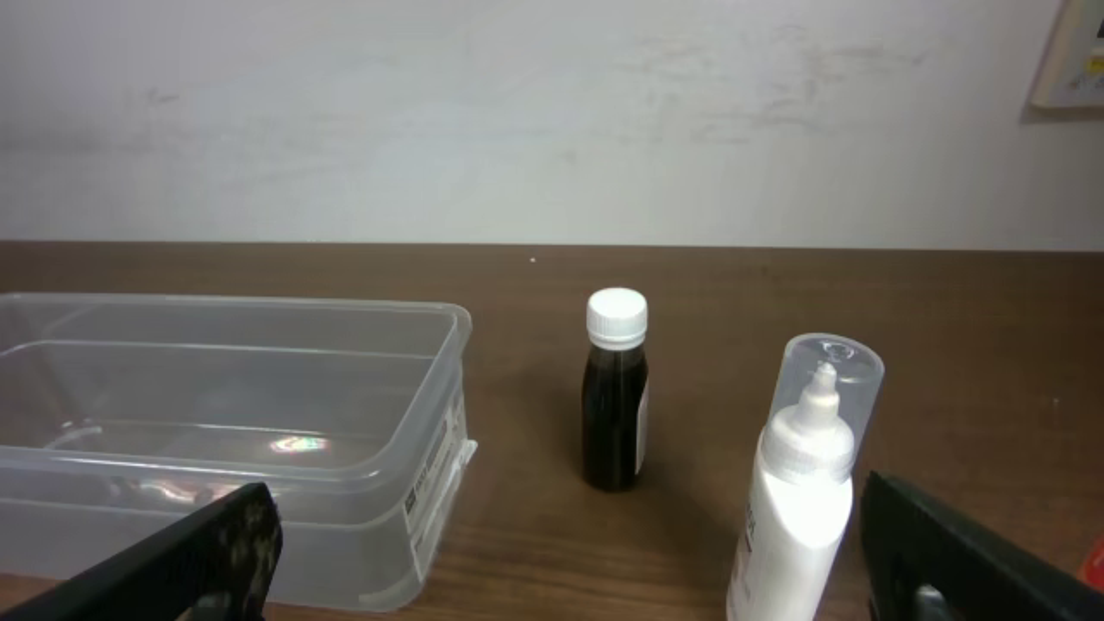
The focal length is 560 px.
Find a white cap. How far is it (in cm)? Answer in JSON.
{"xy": [618, 304], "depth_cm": 27.7}
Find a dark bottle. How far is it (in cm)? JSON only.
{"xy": [614, 378], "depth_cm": 28.4}
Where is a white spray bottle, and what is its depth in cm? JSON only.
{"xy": [830, 378], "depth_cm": 17.4}
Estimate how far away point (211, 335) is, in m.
0.346
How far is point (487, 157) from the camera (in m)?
0.604
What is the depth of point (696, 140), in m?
0.566
